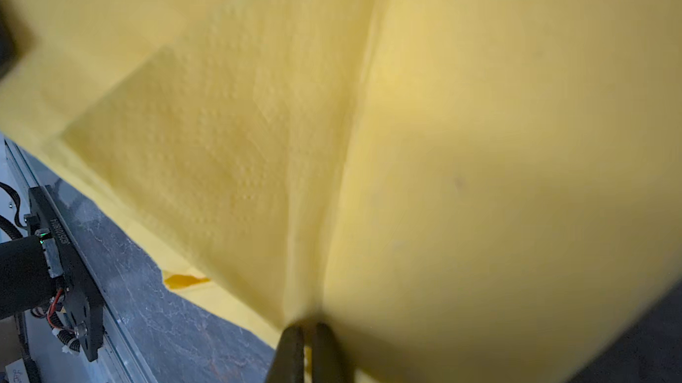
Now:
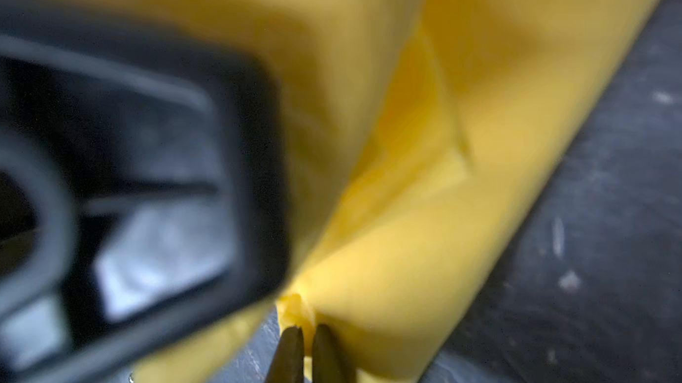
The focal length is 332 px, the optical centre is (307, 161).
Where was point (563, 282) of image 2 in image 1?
out of view
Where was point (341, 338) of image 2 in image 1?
on the gripper
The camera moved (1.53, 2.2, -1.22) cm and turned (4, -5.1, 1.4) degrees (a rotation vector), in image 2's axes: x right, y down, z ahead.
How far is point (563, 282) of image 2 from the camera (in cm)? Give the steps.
Same point in image 1: out of view, so can't triangulate
Depth ≈ 5.9 cm
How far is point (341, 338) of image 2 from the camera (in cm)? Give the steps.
Same point in image 1: it moves with the camera, so can't triangulate
Depth ≈ 8.8 cm
